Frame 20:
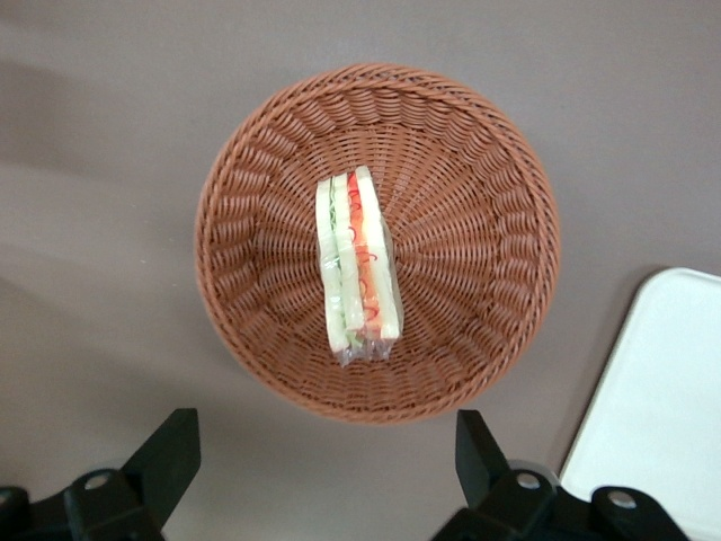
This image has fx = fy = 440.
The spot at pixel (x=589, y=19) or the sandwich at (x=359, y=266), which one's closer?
the sandwich at (x=359, y=266)

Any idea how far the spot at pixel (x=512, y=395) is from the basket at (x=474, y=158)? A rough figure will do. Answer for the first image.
23 centimeters

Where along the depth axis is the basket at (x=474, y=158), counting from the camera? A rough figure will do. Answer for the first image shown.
36 centimeters

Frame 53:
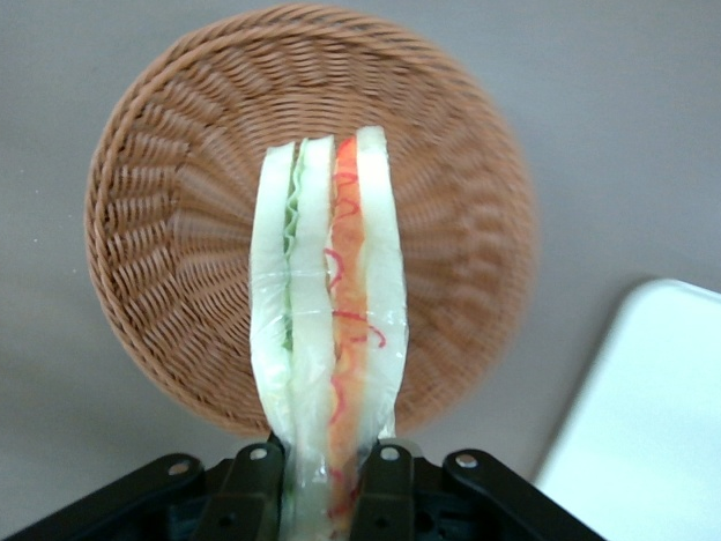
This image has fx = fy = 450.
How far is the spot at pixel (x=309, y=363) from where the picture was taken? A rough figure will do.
13 centimeters

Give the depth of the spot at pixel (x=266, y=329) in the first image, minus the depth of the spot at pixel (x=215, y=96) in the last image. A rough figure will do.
10 centimeters

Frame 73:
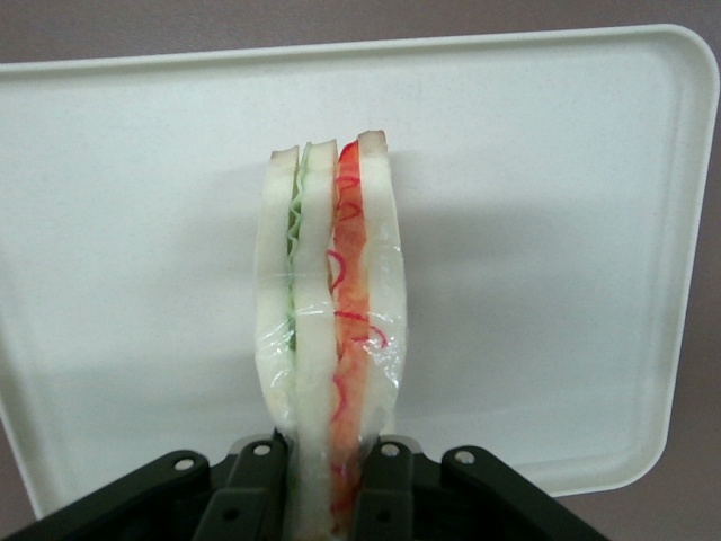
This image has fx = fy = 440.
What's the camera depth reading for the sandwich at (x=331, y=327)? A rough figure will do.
14 centimeters

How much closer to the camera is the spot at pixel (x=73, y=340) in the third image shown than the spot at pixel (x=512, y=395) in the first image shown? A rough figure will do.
20 centimeters

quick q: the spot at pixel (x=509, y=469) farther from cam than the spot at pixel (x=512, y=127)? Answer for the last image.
no

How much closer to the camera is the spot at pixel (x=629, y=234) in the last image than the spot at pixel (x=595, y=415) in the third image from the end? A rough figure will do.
19 centimeters

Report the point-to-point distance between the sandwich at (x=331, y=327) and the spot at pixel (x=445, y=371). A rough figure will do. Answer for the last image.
13 centimeters

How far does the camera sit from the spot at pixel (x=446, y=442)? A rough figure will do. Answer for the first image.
45 centimeters

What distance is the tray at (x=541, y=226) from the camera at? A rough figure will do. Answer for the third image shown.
23 centimeters

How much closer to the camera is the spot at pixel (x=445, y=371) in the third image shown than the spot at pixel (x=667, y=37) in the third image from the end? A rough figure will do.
10 centimeters

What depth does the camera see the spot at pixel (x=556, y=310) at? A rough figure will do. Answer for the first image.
41 centimeters

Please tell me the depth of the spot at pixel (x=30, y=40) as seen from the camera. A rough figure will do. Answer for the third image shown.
19 centimeters

